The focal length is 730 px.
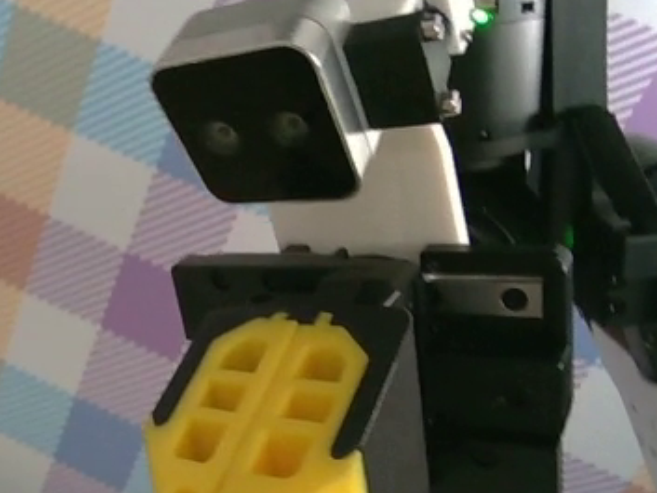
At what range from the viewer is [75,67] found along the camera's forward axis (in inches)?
26.06

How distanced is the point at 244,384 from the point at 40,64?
0.599 metres

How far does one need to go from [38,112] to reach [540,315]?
0.610 meters

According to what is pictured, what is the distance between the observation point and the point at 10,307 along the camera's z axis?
28.60 inches

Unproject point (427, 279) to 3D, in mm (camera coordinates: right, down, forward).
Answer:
(24, 9, 186)

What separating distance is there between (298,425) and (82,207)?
23.69 inches

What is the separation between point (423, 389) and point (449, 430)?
0.012 meters

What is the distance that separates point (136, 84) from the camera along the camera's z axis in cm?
66.2

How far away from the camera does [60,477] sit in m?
0.770

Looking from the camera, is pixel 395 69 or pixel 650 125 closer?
pixel 395 69

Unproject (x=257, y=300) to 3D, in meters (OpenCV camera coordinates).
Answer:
(-0.019, 0.014, 0.192)

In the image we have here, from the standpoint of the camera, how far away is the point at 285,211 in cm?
20.5

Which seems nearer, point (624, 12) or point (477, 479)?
point (477, 479)

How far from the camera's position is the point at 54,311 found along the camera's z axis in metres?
0.723

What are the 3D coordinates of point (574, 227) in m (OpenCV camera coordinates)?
(0.082, -0.006, 0.262)

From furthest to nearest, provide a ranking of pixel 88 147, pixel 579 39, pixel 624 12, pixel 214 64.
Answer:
pixel 88 147
pixel 624 12
pixel 579 39
pixel 214 64

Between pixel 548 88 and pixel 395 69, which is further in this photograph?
pixel 548 88

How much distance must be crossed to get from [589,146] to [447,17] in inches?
3.92

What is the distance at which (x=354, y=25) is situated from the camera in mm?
160

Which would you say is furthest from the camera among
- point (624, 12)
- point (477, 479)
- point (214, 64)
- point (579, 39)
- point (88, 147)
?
point (88, 147)

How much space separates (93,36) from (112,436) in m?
0.407

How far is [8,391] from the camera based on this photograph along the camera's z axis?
75.0 cm

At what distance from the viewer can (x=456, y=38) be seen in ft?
0.563
